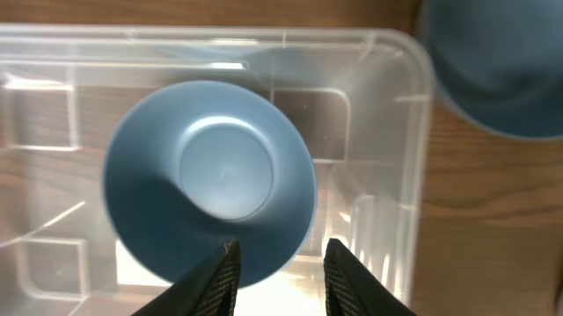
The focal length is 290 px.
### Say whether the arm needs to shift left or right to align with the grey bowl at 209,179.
Left.

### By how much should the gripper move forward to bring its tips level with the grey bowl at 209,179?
0.180 meters.

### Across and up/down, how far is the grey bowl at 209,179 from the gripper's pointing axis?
Left: 0.071 meters, down: 0.069 meters.

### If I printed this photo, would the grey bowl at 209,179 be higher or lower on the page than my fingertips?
Higher.

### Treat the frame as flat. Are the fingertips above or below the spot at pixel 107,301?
Above.

